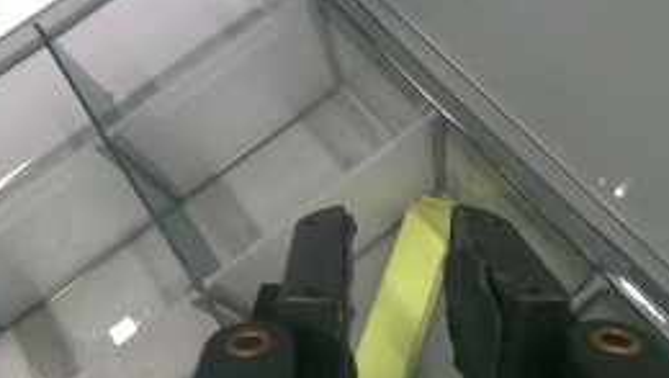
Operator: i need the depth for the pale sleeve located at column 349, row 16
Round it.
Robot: I can't see the pale sleeve here.
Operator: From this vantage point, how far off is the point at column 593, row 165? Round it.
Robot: The depth is 15 cm.
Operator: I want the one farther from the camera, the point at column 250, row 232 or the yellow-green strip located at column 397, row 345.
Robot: That's the point at column 250, row 232.
